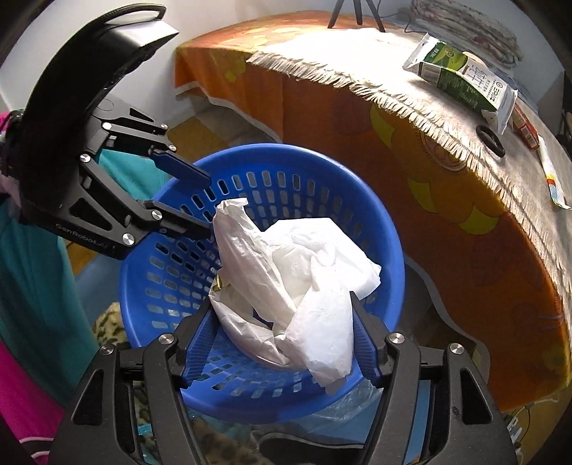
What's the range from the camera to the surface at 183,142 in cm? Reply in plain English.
I'd estimate 65.3 cm.

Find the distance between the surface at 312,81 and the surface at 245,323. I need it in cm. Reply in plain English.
Around 24.1 cm, point to point.

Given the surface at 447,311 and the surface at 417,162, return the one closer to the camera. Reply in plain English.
The surface at 417,162 is closer.

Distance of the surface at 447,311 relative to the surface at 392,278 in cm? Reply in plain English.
It's about 20.5 cm.

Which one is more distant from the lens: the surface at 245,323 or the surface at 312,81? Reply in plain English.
The surface at 312,81 is the more distant one.

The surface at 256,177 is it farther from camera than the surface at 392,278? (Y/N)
Y

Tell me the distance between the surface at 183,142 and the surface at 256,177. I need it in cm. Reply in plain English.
It comes to 57.0 cm.

